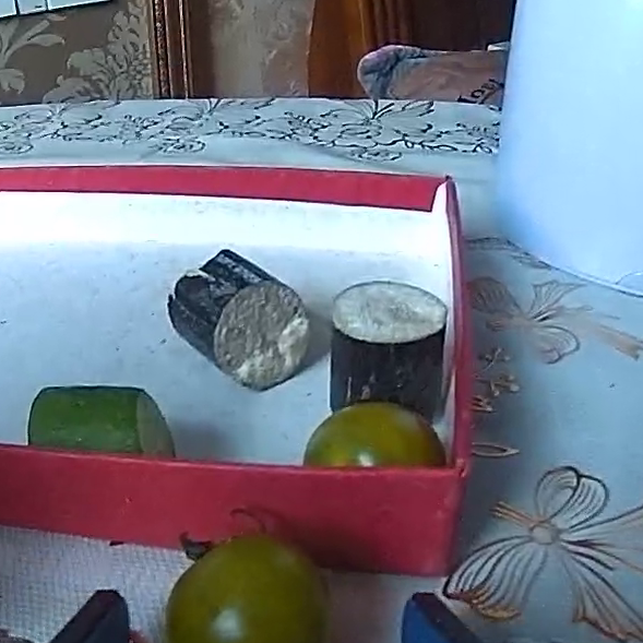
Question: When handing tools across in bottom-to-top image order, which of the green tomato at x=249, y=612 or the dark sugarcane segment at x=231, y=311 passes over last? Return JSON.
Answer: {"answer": "the dark sugarcane segment"}

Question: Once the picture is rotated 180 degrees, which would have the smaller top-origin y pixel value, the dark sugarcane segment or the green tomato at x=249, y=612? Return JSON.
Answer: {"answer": "the green tomato"}

